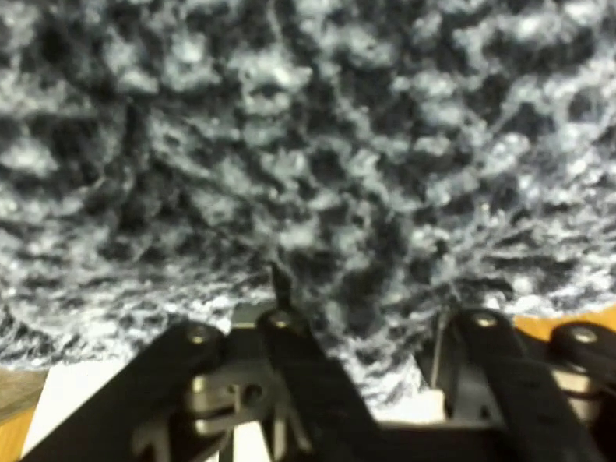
the depth at point (430, 269)? (Unit: cm) Number only.
=> 12.4
Which sits closer to the camera, point (8, 174) or point (473, 311), in this frame?
=> point (8, 174)
Give me the range from the camera to point (528, 445). (Unit: cm) Number only.
=> 8.6
I'm trying to figure out how much farther back point (481, 142) is than point (592, 446). Any idea? (Unit: cm) Number only.
=> 2.1
Point (430, 269) to point (592, 446), how far? (Unit: cm) Number only.
=> 4.6
